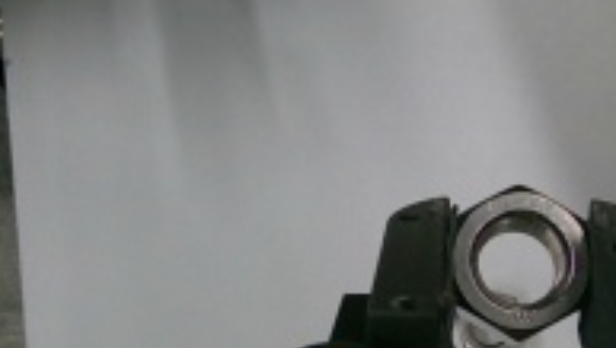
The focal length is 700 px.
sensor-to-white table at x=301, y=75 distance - 29.0 cm
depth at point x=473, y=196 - 24.4 cm
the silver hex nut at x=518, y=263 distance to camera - 22.8 cm
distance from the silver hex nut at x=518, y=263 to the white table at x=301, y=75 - 11.9 cm
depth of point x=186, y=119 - 29.8 cm
